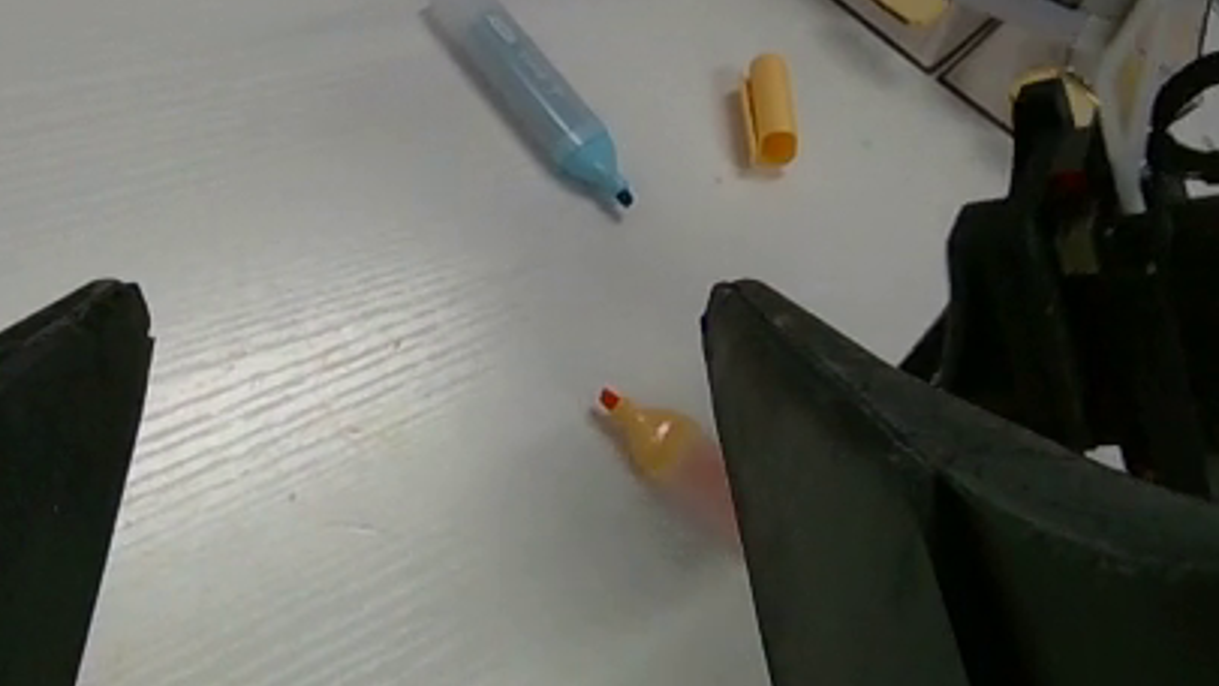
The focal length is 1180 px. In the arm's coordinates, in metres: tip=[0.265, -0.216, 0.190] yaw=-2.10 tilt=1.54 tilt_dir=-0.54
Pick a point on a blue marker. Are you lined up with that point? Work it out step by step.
Blue marker: at (492, 43)
Where the gripper would land if it went straight down: (193, 664)
Error right in the picture ≈ 0.071 m
Error up in the picture ≈ 0.208 m
Picture right, in the arm's axes = (cos(yaw), sin(yaw)) = (cos(-2.10), sin(-2.10)) = (-0.505, -0.863)
Picture up, in the arm's axes = (-sin(yaw), cos(yaw)) = (0.863, -0.505)
Move = error right * picture right + error up * picture up = 0.071 * (-0.505, -0.863) + 0.208 * (0.863, -0.505) = (0.144, -0.166) m
Goal = tip + move = (0.265, -0.216) + (0.144, -0.166) = (0.409, -0.382) m
Length of the move = sqrt(0.144^2 + (-0.166)^2) = 0.220 m
Lined up (within 0.02 m)? 0.220 >= 0.02, so no
